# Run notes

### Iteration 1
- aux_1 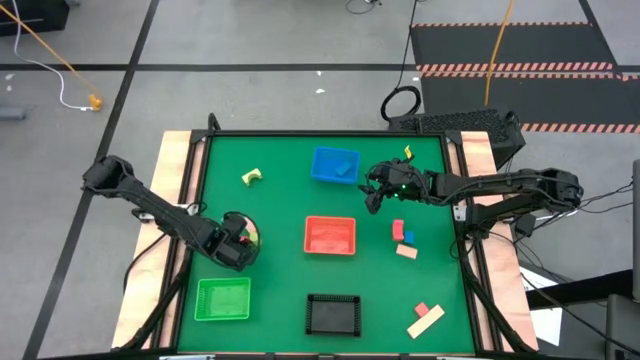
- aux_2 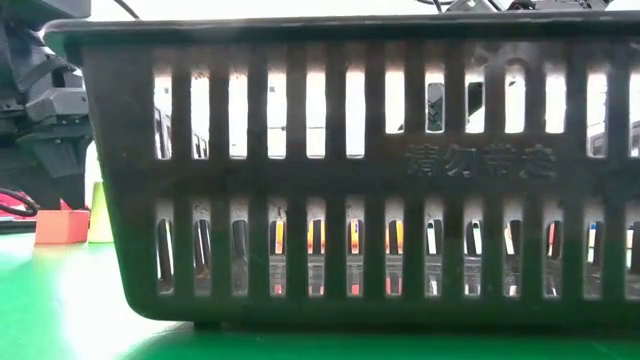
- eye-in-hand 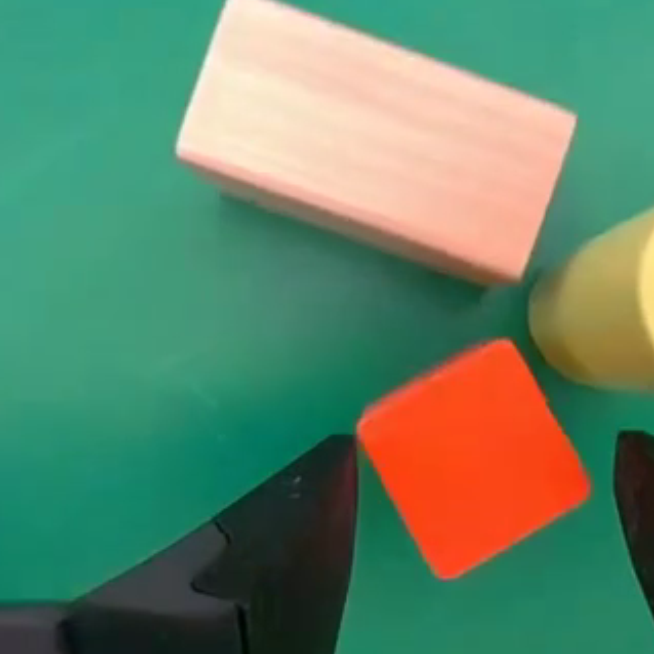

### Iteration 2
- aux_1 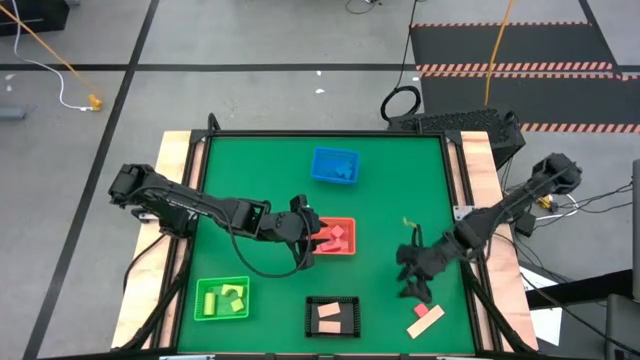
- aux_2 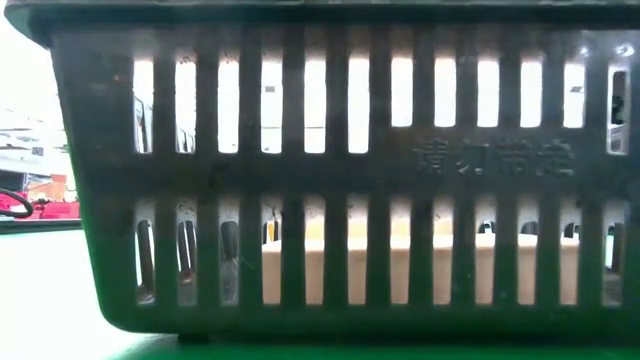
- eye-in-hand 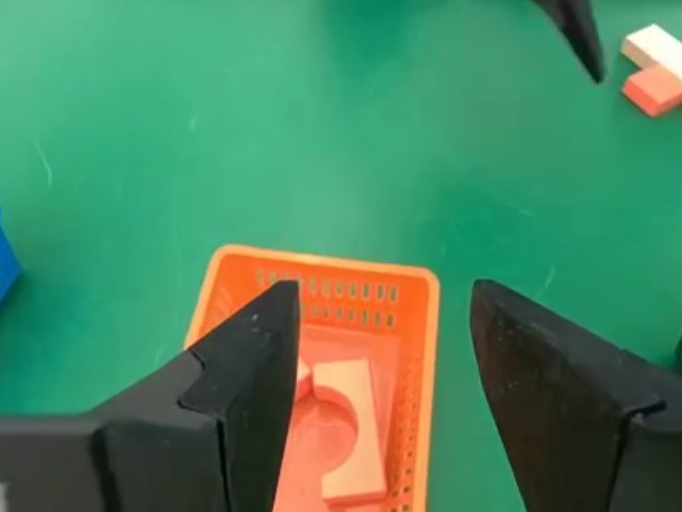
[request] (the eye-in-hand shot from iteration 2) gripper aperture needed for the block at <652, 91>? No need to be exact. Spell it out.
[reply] Four centimetres
